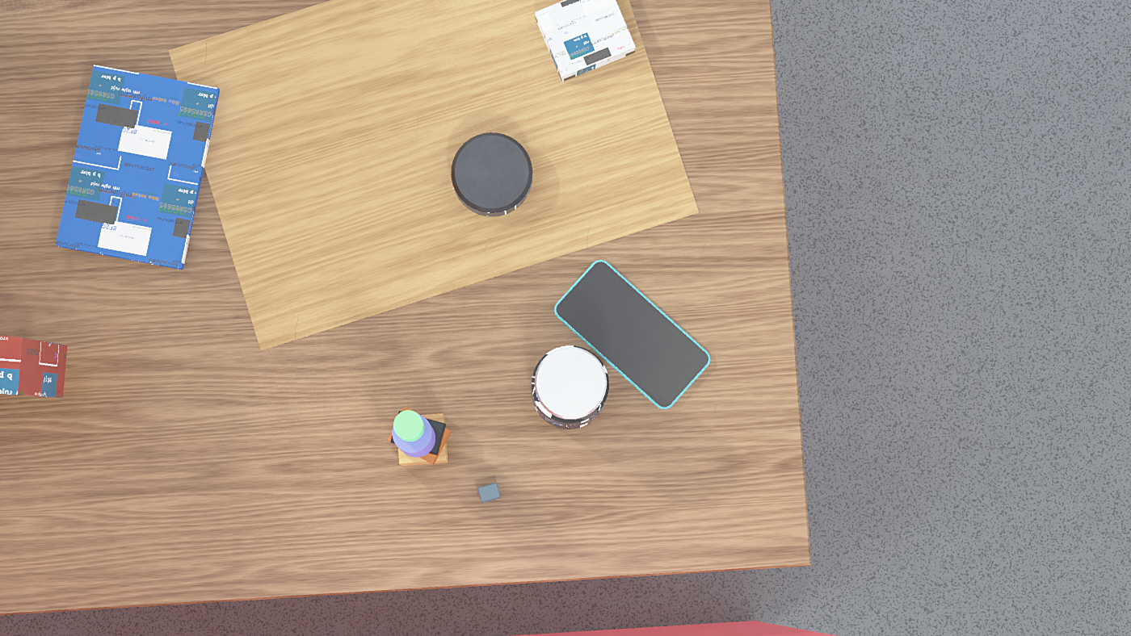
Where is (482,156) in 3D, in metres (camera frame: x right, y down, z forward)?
(-0.086, -0.169, 2.474)

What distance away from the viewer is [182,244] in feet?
8.144

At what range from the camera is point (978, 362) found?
3308mm

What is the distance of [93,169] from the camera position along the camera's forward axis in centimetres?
249.0

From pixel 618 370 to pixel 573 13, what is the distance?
1.241 feet

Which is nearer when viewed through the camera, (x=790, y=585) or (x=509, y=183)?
(x=509, y=183)

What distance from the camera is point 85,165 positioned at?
8.170 ft

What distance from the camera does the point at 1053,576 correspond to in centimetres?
327.7

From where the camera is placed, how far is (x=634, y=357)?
248.2 centimetres

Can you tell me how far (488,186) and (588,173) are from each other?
11.2 cm

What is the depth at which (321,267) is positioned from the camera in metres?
2.495

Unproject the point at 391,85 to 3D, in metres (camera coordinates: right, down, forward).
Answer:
(-0.184, -0.246, 2.517)

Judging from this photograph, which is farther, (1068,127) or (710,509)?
(1068,127)

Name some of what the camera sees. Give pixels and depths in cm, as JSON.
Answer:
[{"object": "phone", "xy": [632, 334], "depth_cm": 248.4}, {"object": "jar", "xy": [569, 387], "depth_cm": 236.3}]

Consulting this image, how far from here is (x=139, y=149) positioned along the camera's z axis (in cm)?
249.3

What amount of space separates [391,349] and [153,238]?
27.4 centimetres

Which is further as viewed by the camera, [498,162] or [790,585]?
[790,585]

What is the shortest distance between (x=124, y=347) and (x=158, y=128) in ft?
0.762
